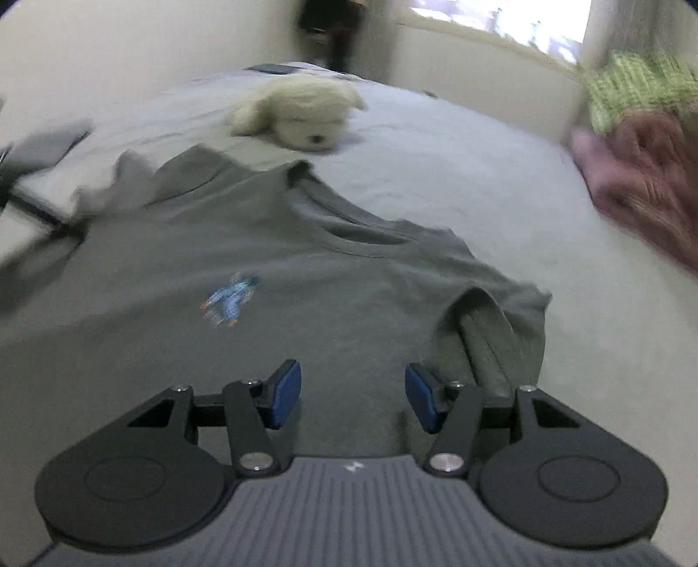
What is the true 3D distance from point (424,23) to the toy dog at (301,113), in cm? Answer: 215.4 cm
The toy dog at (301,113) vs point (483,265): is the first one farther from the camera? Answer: Yes
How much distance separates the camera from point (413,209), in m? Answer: 0.392 m
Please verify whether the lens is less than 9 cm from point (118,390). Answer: No
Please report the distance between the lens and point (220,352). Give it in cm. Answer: 20.3 cm
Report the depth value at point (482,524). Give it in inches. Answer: 1.6 in
